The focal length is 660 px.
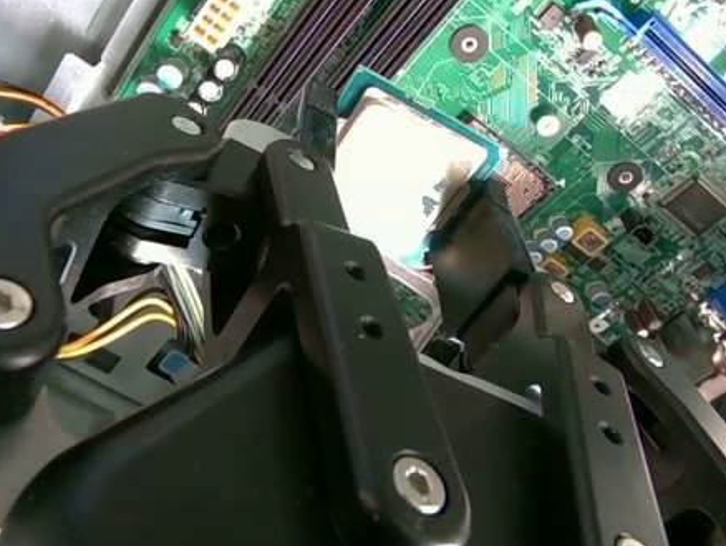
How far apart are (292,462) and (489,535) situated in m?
0.024

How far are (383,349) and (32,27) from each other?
7.94 inches

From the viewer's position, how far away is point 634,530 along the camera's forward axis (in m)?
0.077

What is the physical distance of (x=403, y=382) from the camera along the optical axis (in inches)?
3.01

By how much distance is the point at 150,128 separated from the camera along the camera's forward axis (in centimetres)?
9.9

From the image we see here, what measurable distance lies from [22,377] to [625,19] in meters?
0.188

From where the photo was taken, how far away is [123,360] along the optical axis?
1.005ft

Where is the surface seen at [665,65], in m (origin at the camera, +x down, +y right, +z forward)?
(-0.064, 0.093, 0.198)

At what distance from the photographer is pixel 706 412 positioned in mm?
116

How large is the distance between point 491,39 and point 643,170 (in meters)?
0.073

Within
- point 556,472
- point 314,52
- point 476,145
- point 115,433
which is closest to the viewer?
point 115,433

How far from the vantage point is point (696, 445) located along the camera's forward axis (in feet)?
0.357

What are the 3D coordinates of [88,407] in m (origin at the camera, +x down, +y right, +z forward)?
(0.062, -0.127, 0.305)

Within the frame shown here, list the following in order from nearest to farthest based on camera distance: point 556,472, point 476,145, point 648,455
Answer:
point 556,472 → point 648,455 → point 476,145

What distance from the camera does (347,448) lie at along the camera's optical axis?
0.218ft

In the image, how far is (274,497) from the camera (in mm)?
66

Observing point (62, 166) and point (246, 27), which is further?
point (246, 27)

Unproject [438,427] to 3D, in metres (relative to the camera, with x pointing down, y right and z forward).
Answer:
(0.017, 0.008, 0.074)

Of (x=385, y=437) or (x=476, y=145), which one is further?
(x=476, y=145)

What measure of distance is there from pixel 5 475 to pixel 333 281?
0.138ft

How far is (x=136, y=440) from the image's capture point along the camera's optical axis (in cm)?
6.3

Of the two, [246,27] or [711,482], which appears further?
[246,27]
